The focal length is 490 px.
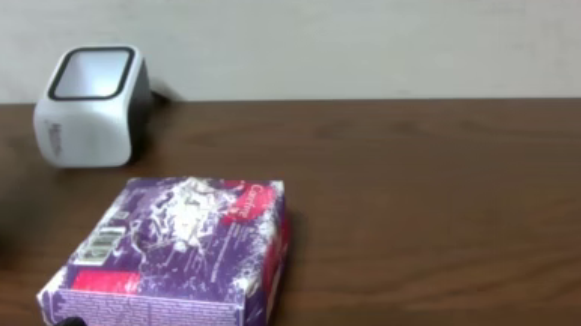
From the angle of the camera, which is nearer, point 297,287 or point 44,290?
point 44,290

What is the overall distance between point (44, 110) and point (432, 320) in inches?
15.15

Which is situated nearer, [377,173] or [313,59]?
[377,173]

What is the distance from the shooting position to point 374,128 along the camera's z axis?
1.748ft

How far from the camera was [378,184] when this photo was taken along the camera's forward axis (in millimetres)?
439

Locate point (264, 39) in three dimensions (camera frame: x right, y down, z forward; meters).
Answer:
(-0.029, -0.143, 0.574)

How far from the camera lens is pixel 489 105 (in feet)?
1.868

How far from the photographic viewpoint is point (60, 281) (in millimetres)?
271

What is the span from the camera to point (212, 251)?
0.282m

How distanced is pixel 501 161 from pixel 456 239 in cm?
13.6

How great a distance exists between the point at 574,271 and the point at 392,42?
0.332 meters

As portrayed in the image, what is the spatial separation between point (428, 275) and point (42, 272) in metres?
0.274

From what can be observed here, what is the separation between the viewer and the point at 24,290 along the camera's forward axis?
1.136 feet

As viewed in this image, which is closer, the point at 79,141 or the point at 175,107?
the point at 79,141

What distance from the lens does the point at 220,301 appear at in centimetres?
25.3

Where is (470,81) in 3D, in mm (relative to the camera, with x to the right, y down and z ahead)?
(219, -99, 580)

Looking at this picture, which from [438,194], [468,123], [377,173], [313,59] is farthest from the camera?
[313,59]

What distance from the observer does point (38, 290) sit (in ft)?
1.133

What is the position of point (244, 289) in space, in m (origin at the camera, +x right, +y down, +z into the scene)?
(-0.024, 0.066, 0.257)

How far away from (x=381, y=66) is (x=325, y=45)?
0.071m

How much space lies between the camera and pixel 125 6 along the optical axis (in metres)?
0.566

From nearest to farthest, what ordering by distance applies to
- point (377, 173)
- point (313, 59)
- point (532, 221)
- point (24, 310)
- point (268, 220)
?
point (268, 220), point (24, 310), point (532, 221), point (377, 173), point (313, 59)

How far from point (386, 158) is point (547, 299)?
8.21 inches
